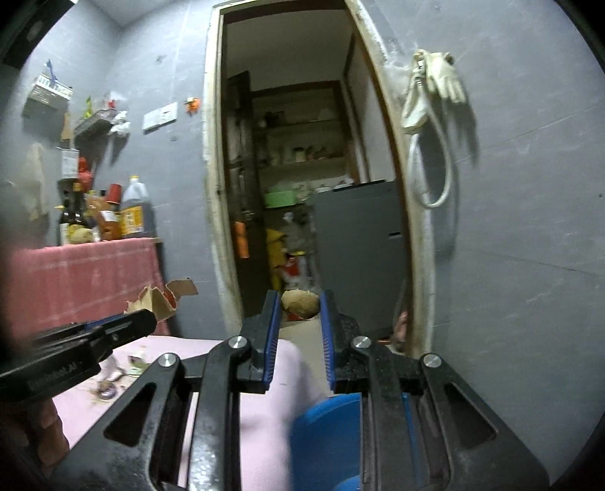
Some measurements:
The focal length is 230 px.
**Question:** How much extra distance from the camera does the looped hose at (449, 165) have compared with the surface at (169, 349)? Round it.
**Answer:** Approximately 21 cm

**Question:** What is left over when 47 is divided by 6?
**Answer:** The remainder is 5, since 6 times 7 is 42.

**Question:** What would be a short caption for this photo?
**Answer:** Gripper facing a cluttered room's doorway

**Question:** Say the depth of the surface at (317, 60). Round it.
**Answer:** Approximately 154 cm

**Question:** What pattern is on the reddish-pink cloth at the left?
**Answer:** It has a checked pattern of pale lines.

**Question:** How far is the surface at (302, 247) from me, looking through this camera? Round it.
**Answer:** Approximately 176 cm

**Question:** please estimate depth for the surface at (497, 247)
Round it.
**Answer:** Approximately 46 cm

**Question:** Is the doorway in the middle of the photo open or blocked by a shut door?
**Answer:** The doorway is open, showing the space beyond it.

